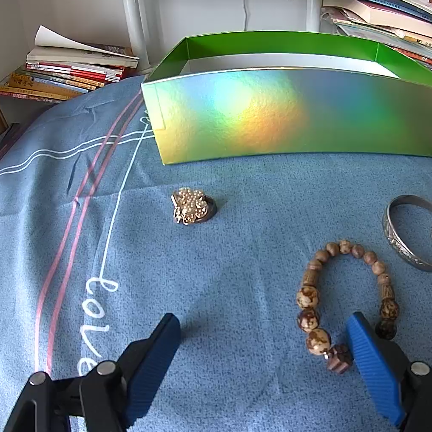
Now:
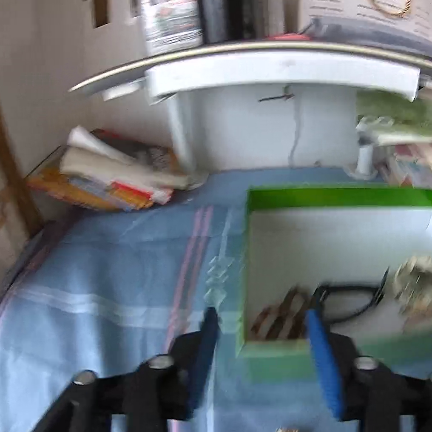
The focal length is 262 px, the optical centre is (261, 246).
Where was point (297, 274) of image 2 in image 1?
hidden
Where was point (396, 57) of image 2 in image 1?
out of view
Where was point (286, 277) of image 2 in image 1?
hidden
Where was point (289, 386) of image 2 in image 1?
[205, 164]
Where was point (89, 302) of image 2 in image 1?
[36, 155]
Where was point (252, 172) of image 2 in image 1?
hidden
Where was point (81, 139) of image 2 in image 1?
[42, 36]
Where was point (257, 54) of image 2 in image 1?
out of view
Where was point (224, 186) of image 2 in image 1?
hidden
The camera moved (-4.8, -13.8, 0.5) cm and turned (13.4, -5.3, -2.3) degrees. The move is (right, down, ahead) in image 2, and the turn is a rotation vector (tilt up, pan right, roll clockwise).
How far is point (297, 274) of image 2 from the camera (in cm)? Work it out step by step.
In image 1: hidden, so can't triangulate
Estimated depth: about 29.0 cm
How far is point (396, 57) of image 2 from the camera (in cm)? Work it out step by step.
In image 1: out of view, so can't triangulate
Estimated depth: about 16.4 cm
